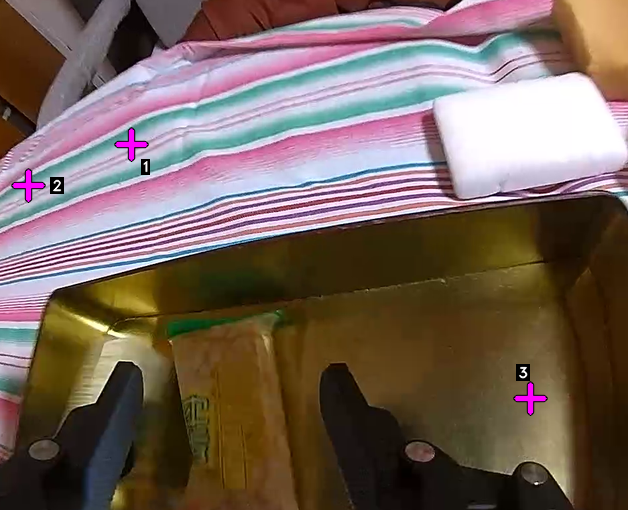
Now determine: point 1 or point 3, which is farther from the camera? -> point 1
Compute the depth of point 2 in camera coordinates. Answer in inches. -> ~14.3 inches
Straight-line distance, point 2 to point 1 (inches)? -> ~6.7 inches
